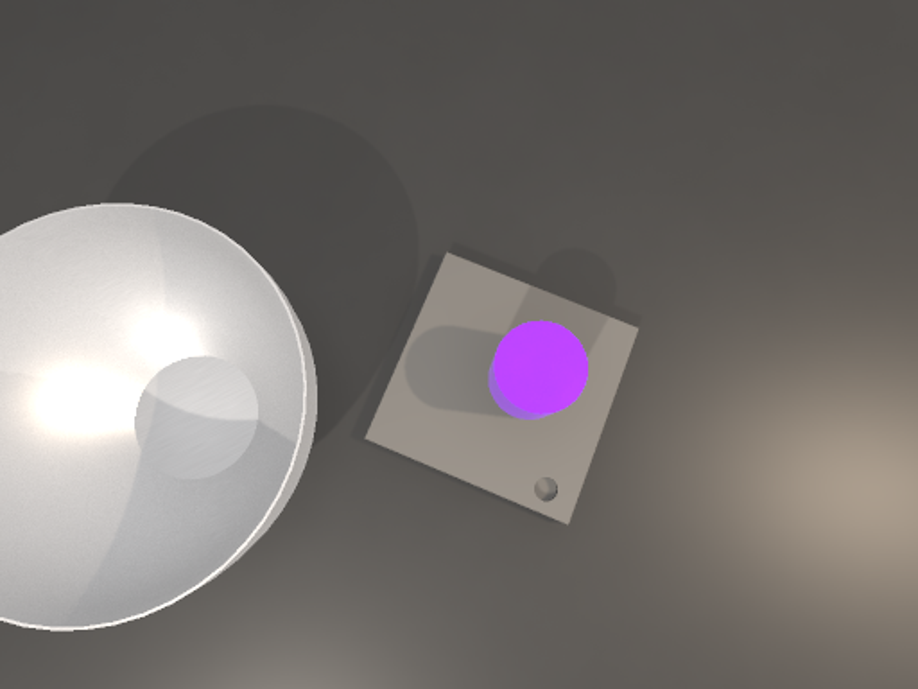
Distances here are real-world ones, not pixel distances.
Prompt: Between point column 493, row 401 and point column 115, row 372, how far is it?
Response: around 20.4 centimeters

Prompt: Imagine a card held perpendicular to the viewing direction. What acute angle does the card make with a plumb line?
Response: around 79 deg

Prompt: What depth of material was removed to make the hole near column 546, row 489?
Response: around 0.5 centimeters

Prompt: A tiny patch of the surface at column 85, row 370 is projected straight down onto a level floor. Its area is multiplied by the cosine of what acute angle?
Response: around 46 deg

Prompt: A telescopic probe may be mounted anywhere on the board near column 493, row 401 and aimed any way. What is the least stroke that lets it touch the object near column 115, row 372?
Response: around 3.6 centimeters

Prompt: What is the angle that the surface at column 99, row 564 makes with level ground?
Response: around 63 deg

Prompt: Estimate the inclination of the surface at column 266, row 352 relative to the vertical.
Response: around 46 deg

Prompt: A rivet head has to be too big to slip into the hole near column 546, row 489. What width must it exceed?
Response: around 1.2 centimeters

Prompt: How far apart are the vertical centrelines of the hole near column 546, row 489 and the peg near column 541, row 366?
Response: around 5.8 centimeters

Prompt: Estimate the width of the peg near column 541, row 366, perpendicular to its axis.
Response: around 4.4 centimeters

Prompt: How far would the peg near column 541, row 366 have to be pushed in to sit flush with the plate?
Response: around 4.5 centimeters

